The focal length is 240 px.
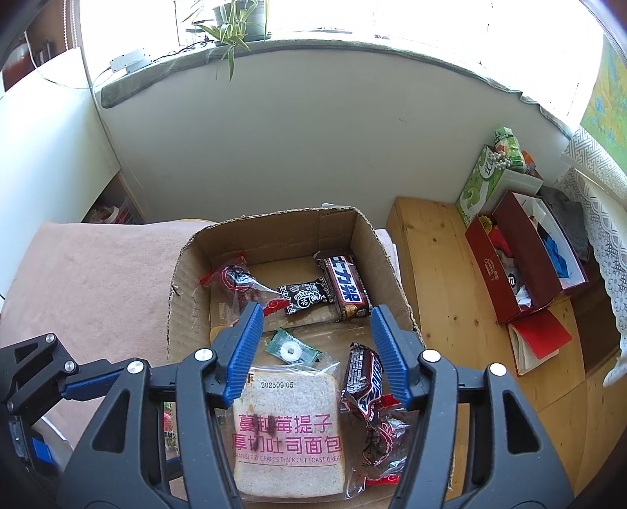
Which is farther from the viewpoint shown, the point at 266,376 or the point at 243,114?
the point at 243,114

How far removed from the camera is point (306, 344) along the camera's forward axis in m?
0.202

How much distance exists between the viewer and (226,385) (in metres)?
0.066

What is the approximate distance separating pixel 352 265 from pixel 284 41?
49.1cm

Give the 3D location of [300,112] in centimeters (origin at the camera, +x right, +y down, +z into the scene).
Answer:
(-3.5, -32.2, 51.7)

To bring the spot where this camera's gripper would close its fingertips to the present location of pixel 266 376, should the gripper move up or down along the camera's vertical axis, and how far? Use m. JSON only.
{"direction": "down", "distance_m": 0.053}

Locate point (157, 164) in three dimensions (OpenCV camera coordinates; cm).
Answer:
(-51.0, -26.6, 62.6)

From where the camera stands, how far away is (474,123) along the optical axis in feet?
1.554

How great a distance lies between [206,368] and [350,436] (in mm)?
122

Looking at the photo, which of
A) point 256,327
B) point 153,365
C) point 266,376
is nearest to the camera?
point 256,327

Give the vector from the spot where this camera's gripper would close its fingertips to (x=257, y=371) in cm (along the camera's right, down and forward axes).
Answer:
(-4.2, 5.1, 2.0)

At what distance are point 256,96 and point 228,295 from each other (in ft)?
1.609

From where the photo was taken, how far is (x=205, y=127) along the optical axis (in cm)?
53.8

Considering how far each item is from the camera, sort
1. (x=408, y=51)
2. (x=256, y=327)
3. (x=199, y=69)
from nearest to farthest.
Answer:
(x=256, y=327) < (x=408, y=51) < (x=199, y=69)

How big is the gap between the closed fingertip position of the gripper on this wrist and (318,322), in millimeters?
90

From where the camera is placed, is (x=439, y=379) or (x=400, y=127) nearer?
(x=439, y=379)

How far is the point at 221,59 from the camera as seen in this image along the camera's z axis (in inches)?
15.60

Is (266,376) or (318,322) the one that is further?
(318,322)

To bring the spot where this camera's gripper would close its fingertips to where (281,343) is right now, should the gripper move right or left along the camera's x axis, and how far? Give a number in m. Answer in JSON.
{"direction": "left", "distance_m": 0.030}

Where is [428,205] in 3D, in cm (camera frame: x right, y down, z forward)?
(35.8, -13.0, 69.6)

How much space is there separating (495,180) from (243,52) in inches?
27.11

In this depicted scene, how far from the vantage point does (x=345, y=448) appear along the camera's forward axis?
0.120 m

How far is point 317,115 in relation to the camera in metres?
0.523

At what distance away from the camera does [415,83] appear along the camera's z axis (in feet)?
1.408

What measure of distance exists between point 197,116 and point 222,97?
0.304 ft

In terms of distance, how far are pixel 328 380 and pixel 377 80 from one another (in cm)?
56.6

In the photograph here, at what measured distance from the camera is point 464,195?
648 mm
